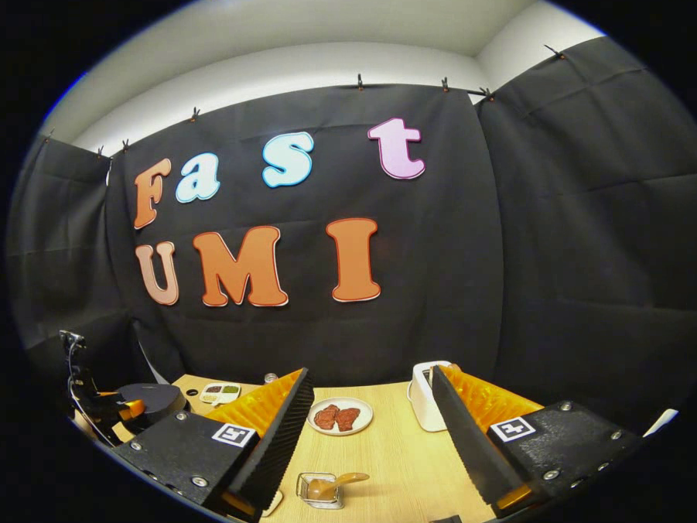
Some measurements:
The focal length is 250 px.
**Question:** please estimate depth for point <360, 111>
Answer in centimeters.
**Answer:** 79.7 centimeters.

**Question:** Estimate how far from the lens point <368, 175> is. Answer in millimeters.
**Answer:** 813 millimeters.

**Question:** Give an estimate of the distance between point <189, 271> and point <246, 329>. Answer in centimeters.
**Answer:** 35.2 centimeters.

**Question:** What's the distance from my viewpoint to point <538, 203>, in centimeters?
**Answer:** 62.2 centimeters.

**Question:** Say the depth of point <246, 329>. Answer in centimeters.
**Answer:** 87.1 centimeters.

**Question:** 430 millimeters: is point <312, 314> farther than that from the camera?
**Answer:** Yes.

